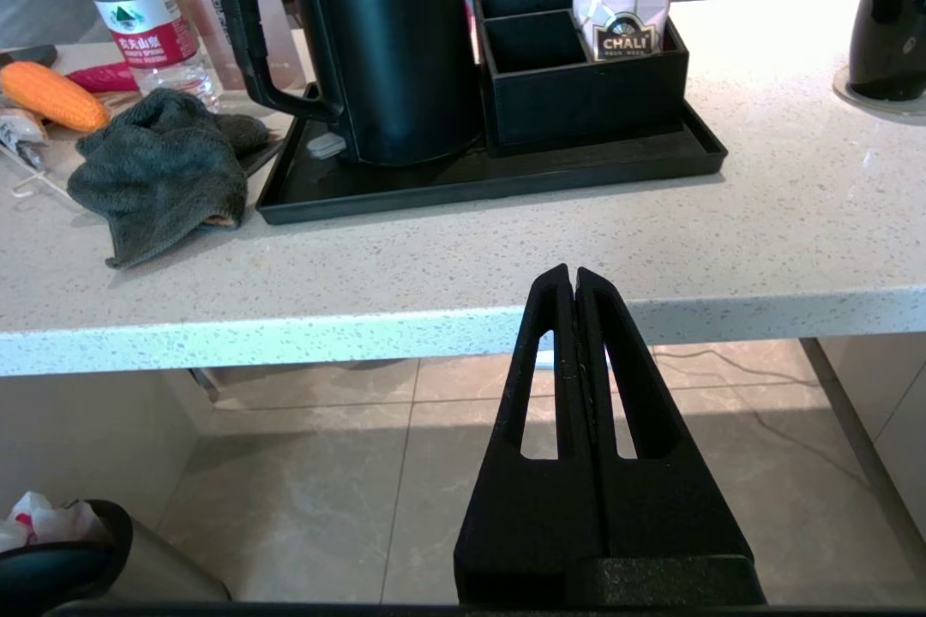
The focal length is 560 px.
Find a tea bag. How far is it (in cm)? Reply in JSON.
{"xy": [610, 26], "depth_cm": 45.9}
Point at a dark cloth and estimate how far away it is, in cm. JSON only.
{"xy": [159, 176], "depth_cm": 43.2}
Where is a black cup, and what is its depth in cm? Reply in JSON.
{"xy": [910, 31], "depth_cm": 45.0}
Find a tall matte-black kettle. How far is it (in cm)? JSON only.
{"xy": [392, 58], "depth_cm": 41.5}
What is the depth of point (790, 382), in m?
1.355
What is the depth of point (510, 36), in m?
0.504
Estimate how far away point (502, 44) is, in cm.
50.7
